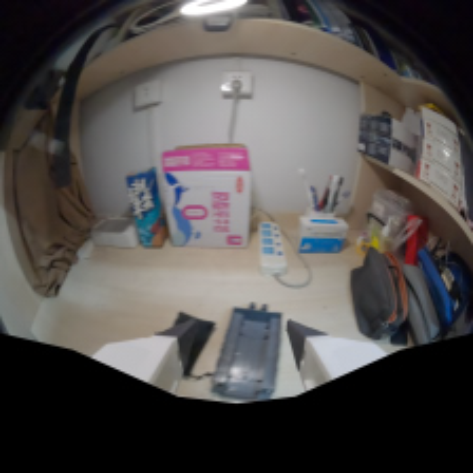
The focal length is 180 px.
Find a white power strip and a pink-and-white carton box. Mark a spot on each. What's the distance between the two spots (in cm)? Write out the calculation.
White power strip: pixel (273, 248), depth ≈ 48.7 cm
Pink-and-white carton box: pixel (205, 197), depth ≈ 44.9 cm
Offset across the image ≈ 21.7 cm
Depth offset = 48.7 − 44.9 = 3.8 cm
Straight-line distance = √(offset across the image² + depth offset²) = √(21.7² + 3.8²) = 22.0 cm
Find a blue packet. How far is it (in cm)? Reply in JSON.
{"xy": [146, 207], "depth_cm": 45.4}
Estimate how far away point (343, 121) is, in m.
0.47
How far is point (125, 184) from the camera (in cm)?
60.4
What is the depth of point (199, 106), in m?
0.47
